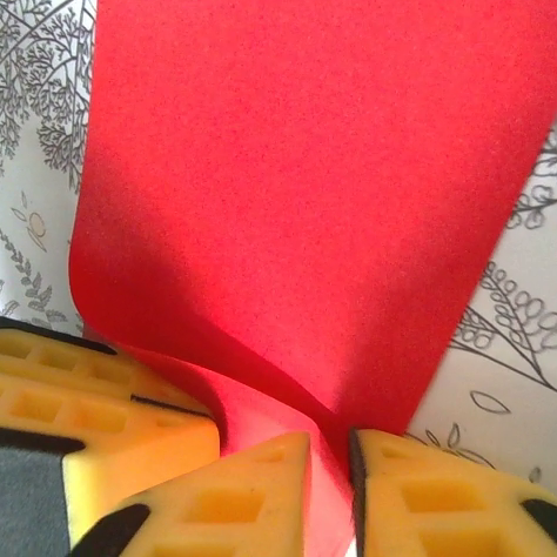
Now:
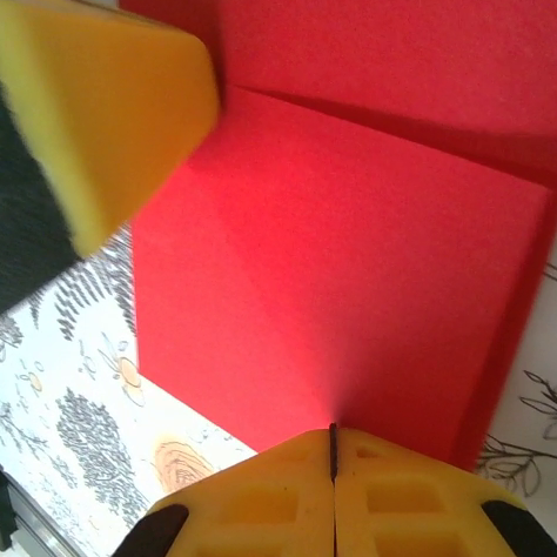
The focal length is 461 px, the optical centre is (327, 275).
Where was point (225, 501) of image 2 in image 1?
on the gripper
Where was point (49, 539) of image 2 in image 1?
out of view
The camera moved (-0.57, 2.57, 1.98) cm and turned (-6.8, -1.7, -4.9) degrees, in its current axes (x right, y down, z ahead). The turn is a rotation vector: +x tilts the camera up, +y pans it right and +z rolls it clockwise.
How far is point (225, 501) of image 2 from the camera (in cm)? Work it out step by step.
In image 1: it moves with the camera, so can't triangulate
Depth ≈ 6.5 cm
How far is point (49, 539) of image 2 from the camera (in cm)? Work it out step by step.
In image 1: out of view, so can't triangulate
Depth ≈ 26.5 cm
